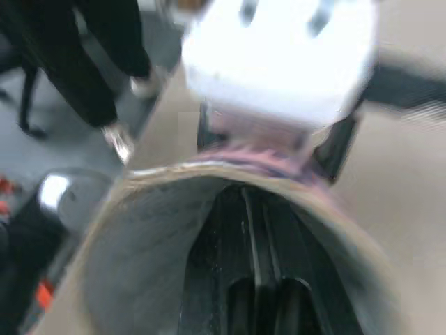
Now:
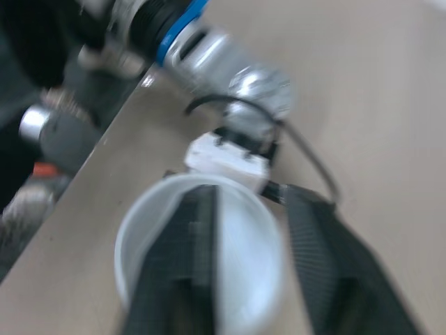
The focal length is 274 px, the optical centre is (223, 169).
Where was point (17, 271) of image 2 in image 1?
out of view
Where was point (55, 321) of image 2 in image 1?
out of view
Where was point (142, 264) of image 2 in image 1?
on the gripper
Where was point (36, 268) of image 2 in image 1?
out of view
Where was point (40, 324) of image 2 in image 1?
out of view
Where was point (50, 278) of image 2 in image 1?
out of view
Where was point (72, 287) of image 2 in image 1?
out of view
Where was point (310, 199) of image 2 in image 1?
on the gripper
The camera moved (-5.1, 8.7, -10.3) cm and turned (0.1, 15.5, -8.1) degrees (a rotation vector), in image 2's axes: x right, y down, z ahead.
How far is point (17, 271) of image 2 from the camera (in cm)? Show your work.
In image 1: out of view, so can't triangulate
Depth by eye ≈ 20.1 cm
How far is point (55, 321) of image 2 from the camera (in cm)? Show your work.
In image 1: out of view, so can't triangulate
Depth by eye ≈ 19.3 cm
